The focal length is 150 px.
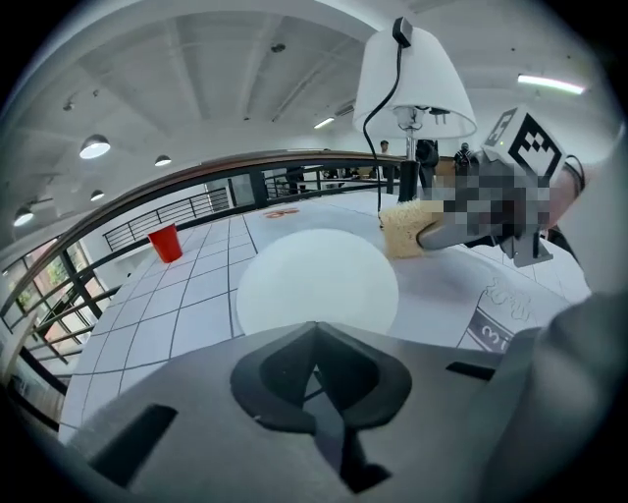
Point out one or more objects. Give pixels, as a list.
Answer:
- plate (318, 280)

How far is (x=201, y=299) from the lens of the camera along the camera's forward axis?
0.492 feet

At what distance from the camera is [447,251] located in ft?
0.627

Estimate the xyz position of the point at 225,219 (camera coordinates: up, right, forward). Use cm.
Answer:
(11.3, -33.9, 51.4)

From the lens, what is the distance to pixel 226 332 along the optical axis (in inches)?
4.41

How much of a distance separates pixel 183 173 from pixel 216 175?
0.148m

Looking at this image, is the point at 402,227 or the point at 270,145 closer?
the point at 402,227

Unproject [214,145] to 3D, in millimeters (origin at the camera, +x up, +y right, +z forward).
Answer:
(3980, -3824, 4382)

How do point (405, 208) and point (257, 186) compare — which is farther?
point (257, 186)

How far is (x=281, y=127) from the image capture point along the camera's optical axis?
5.171 meters

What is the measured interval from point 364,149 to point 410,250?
662.0cm

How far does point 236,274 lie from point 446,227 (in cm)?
26.3

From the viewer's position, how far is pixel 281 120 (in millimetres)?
4985

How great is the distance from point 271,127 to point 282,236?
709.3 cm

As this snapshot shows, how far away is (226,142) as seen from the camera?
4.553 metres

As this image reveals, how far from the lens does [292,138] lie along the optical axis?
566.8 cm

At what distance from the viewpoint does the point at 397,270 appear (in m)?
0.167
